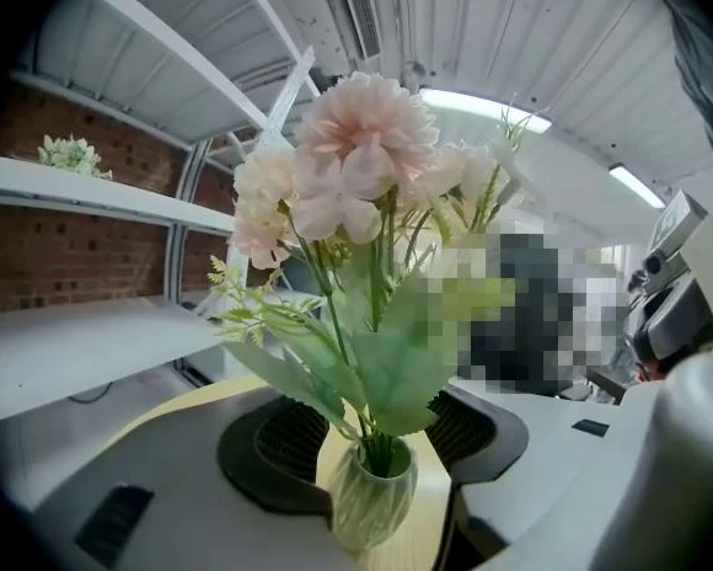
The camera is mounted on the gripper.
1. Guess how far point (236, 160) is from the lens.
Approximately 935 millimetres
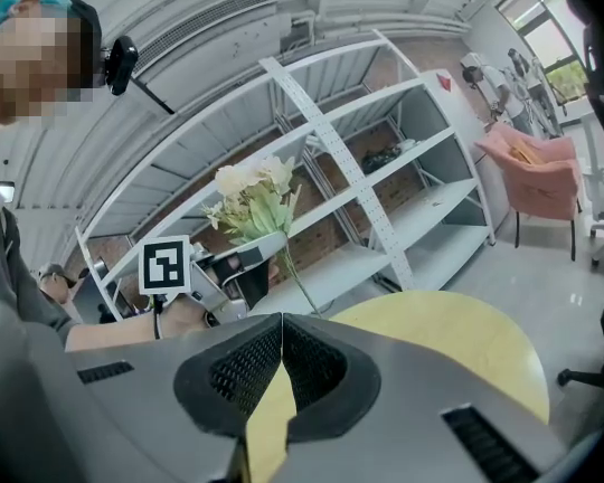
2. Guess how far the flowers seen at (252, 204) is from the lens.
Approximately 221 millimetres
